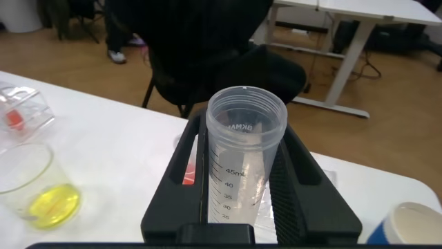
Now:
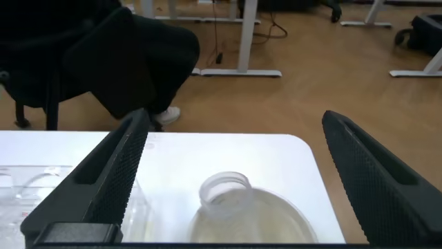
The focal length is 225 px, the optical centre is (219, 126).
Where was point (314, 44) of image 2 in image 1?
[410, 91]
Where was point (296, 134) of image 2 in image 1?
hidden
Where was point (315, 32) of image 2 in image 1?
[413, 78]
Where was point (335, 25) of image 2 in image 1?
[440, 75]
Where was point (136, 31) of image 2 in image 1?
[265, 63]
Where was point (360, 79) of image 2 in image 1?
out of view
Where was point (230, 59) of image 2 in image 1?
[317, 91]
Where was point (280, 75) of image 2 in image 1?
[367, 116]
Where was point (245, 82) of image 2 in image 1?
[329, 116]
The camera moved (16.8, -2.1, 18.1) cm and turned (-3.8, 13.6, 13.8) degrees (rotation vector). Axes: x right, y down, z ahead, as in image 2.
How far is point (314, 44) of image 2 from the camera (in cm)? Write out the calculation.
Match in image 1: (410, 91)
Lens distortion: small
With the camera's turn undone = (410, 91) rotated by (3.8, -13.6, -13.8) degrees = (322, 49)
Disparity in x = 322 - 314 = 8 px, too small to triangulate
Depth ~ 198.8 cm
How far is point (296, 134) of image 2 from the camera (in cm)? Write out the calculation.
Match in image 1: hidden, so can't triangulate
Depth ~ 124.6 cm
